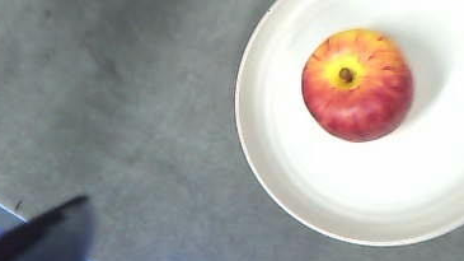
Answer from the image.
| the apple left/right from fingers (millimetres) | 37 right |
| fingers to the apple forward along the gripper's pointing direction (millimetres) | 220 |
